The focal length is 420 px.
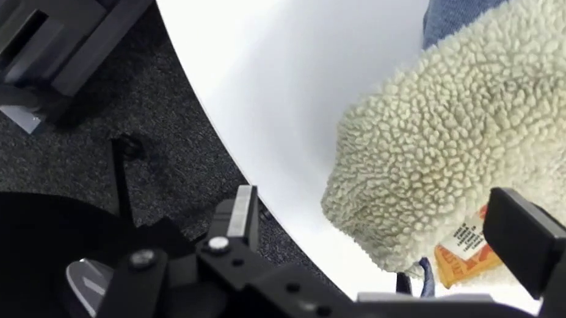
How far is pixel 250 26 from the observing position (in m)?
0.340

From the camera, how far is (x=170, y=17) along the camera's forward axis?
1.116 feet

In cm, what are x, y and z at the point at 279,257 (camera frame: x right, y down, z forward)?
(-0.9, 25.7, 108.9)

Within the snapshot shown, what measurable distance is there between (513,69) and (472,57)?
0.061ft

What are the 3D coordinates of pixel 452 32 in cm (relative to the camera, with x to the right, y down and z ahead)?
(10.2, -7.7, 24.9)

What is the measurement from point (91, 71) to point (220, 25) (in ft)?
2.640

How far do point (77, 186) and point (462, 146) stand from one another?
107.5 centimetres

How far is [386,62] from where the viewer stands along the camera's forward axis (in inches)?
13.45

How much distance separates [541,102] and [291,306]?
16.5cm

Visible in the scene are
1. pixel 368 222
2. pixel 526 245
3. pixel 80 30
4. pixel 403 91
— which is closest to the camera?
pixel 526 245

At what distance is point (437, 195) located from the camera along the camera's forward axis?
0.679 feet

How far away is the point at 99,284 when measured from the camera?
1.000 feet

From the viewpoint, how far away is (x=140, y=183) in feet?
3.541

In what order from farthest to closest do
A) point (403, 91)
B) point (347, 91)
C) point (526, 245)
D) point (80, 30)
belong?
1. point (80, 30)
2. point (347, 91)
3. point (403, 91)
4. point (526, 245)

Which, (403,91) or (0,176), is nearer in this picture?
(403,91)

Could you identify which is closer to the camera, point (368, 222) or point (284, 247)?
point (368, 222)

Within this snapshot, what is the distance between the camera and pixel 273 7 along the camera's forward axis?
1.114 feet

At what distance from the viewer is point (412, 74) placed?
203 mm

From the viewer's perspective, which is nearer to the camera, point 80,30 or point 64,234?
point 64,234

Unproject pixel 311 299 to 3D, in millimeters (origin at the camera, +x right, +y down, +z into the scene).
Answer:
(6, 30, 89)

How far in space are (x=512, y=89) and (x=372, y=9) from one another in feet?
0.579

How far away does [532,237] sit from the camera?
0.432ft

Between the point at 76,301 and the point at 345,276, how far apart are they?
0.198 metres
